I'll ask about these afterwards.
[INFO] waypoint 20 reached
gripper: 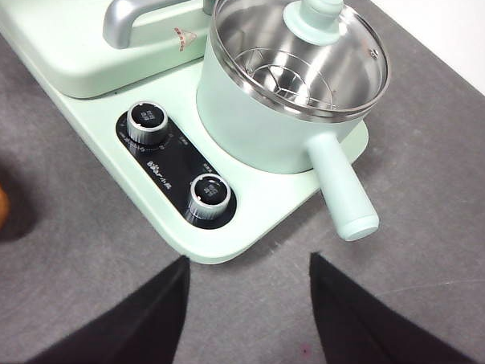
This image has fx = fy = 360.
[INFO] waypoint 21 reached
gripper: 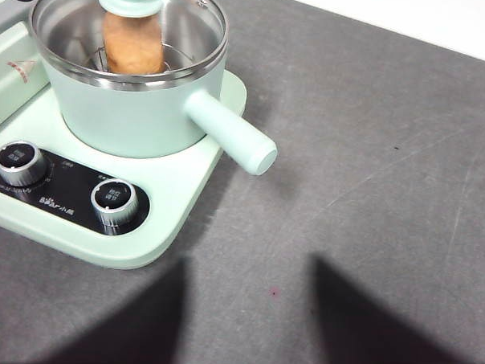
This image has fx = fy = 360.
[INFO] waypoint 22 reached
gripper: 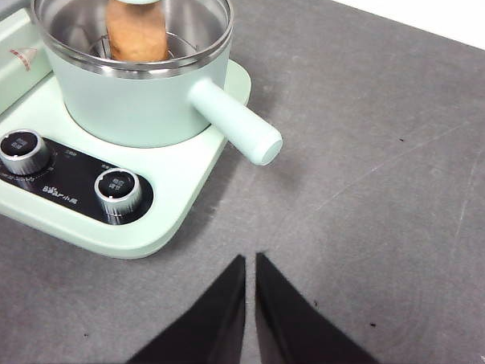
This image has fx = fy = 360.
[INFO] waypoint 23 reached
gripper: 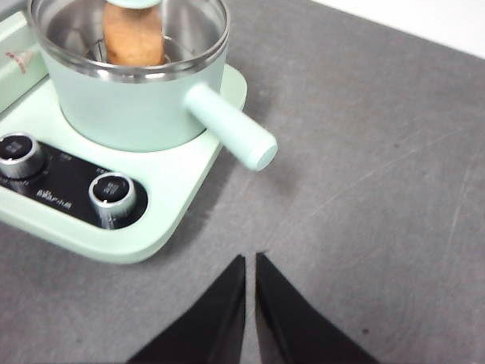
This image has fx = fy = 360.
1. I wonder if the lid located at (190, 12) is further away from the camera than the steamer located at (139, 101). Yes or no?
Yes
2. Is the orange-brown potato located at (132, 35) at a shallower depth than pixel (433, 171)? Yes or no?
Yes
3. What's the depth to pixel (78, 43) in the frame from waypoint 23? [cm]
About 33.5 centimeters
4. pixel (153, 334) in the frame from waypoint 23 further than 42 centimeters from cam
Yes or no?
No
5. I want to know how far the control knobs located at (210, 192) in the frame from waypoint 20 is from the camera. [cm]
About 29.1 centimeters
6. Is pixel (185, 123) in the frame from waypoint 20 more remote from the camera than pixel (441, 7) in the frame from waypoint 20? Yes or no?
No
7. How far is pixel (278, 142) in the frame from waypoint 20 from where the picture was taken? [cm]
About 29.8 centimeters
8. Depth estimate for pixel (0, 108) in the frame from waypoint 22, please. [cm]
About 32.4 centimeters
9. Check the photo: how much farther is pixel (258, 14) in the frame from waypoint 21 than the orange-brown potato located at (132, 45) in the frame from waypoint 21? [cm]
About 30.8 centimeters
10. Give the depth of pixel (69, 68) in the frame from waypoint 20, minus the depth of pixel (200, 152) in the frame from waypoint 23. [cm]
-4.5 centimeters
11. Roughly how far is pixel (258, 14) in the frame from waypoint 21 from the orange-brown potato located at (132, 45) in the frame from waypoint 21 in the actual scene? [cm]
About 37.1 centimeters
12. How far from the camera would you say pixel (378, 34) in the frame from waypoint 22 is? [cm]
About 59.7 centimeters
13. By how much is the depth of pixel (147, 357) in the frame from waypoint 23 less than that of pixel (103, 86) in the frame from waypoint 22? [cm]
20.8 centimeters
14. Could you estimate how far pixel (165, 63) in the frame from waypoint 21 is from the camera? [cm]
About 35.5 centimeters
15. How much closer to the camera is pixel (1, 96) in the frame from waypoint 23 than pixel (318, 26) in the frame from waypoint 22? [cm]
26.3 centimeters
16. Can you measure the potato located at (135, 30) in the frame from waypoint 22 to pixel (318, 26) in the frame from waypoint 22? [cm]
About 38.1 centimeters
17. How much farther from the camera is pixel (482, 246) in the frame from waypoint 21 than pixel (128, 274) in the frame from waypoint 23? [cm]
7.2 centimeters
